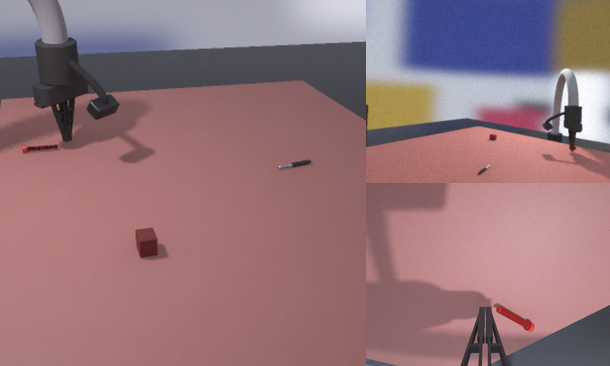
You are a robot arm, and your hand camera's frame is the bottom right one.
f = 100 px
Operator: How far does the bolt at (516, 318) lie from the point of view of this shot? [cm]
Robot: 15 centimeters.
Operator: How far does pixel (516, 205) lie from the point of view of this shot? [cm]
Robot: 9 centimeters.
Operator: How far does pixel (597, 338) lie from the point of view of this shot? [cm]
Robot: 177 centimeters.
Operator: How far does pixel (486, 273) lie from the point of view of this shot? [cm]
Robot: 12 centimeters.
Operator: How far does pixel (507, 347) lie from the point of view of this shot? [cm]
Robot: 21 centimeters.
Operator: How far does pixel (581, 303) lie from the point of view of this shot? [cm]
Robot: 15 centimeters.
